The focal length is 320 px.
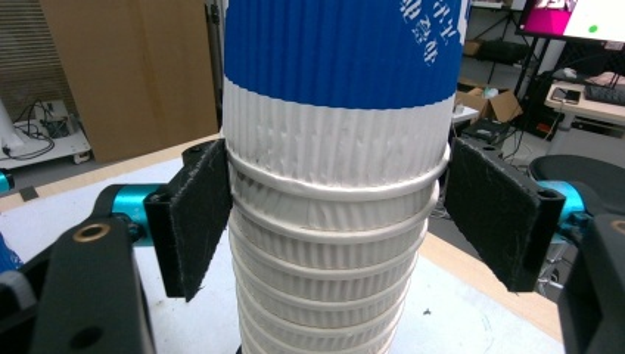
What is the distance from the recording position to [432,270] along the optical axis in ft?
1.378

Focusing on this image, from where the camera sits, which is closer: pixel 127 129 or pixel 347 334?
pixel 347 334

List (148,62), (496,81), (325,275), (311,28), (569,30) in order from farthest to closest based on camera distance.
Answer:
(496,81) > (148,62) > (569,30) > (325,275) > (311,28)

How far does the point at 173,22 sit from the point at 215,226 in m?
1.958

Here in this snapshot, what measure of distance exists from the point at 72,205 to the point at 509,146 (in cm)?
253.0

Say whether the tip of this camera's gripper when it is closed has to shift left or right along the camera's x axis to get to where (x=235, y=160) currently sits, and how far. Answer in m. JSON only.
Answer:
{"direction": "left", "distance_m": 0.030}

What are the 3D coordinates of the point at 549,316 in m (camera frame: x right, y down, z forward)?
(0.279, 0.165, 0.375)

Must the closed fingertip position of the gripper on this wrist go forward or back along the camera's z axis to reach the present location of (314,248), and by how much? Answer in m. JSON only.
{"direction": "back", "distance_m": 0.027}

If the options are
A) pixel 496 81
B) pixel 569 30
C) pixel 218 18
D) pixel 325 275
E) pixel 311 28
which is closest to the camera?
pixel 311 28

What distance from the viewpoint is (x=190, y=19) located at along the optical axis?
175.4cm

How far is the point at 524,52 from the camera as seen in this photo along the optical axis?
2.545 meters

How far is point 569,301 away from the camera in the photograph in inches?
2.72

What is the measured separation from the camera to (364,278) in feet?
0.296

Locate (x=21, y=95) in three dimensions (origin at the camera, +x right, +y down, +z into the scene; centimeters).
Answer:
(-178.3, -49.8, 195.2)

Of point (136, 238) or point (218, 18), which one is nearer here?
point (136, 238)

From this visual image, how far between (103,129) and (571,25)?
7.397 ft

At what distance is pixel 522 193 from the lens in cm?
7.2

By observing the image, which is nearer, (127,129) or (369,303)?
(369,303)

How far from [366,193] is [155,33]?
1.958 m

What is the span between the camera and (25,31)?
1.869m

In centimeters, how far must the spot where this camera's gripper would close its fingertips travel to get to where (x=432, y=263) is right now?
37.1

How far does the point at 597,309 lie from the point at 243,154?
0.278ft

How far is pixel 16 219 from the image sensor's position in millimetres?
471

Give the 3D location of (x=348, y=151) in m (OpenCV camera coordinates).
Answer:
(0.008, -0.006, 0.074)

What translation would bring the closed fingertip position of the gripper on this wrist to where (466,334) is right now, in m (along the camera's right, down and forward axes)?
(0.159, 0.165, 0.234)

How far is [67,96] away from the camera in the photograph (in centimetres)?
208.1

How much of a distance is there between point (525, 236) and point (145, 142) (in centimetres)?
211.3
